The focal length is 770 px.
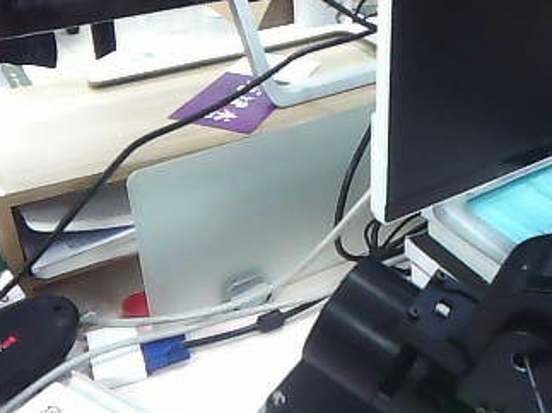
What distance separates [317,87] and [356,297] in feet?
1.481

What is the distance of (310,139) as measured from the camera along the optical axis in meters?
0.671

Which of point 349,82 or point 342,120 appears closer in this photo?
point 342,120

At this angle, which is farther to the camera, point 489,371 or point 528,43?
point 528,43

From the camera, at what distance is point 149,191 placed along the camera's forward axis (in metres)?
0.616

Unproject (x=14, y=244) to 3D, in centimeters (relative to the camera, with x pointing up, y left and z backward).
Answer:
(-3.2, 21.2, -66.4)

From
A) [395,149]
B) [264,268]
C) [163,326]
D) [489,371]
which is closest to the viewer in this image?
[489,371]

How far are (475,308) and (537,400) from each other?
5.6cm

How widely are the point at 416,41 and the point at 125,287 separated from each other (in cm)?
39.6

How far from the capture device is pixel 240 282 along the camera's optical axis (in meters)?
0.710

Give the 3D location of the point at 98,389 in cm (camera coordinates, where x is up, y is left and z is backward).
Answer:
(-14.0, 13.4, -60.8)

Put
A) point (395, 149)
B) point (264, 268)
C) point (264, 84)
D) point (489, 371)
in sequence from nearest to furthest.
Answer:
point (489, 371)
point (395, 149)
point (264, 268)
point (264, 84)

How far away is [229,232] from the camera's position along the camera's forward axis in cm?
67.7

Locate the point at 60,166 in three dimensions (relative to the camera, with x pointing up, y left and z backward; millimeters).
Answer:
(33, 178, -674)

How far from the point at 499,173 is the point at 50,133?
1.332 feet

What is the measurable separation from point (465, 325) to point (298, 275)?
0.403 metres

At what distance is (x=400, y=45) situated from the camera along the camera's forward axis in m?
0.438

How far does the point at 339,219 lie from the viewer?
28.50 inches

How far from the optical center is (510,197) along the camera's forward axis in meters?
0.669

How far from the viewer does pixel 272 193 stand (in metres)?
0.679

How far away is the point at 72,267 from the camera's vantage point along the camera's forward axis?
68.2 centimetres

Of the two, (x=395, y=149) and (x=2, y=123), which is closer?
(x=395, y=149)

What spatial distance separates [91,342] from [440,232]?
0.311 metres
